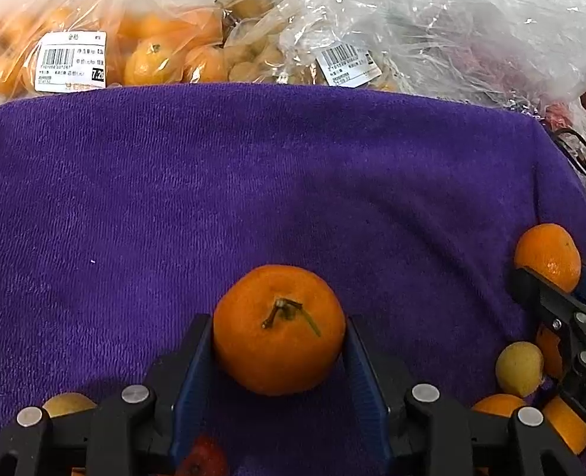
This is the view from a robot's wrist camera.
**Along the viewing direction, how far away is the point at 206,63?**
0.179m

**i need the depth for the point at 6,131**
0.119m

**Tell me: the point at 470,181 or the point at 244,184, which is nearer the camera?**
The point at 244,184

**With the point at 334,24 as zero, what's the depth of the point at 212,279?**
-0.033m

